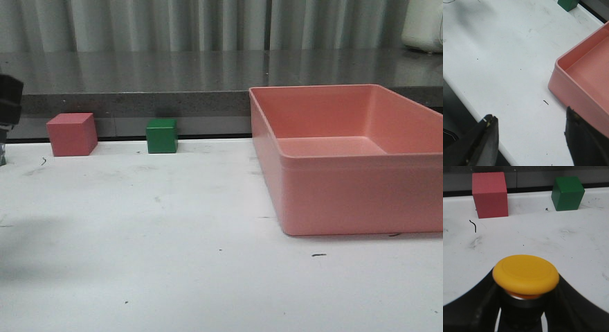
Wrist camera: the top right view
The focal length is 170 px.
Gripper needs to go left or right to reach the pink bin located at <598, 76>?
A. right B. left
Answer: A
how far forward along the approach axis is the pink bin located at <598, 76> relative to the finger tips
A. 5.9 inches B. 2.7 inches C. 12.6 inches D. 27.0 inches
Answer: C
